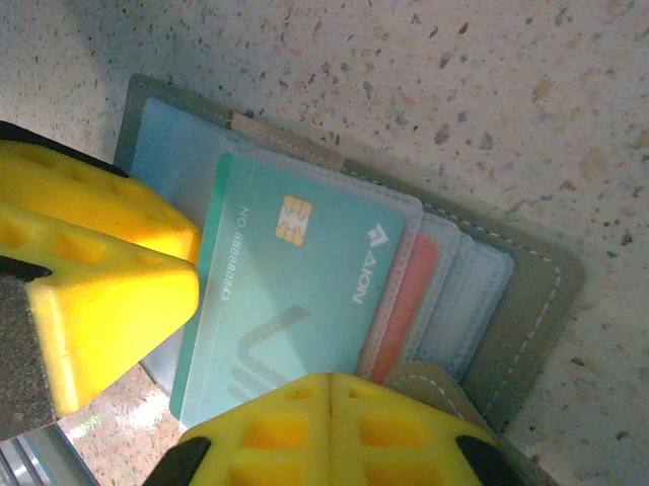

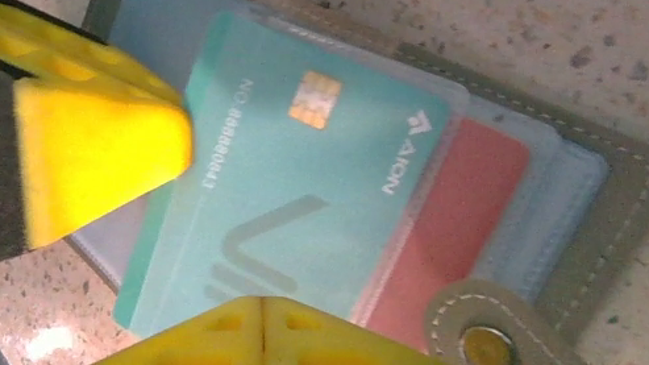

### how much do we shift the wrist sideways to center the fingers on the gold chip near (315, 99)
1.1 centimeters to the right

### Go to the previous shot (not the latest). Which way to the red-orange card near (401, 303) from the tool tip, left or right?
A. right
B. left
A. right

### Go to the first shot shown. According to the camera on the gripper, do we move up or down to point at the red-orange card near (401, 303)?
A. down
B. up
B. up

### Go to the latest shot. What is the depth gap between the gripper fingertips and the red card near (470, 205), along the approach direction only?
1.8 centimeters

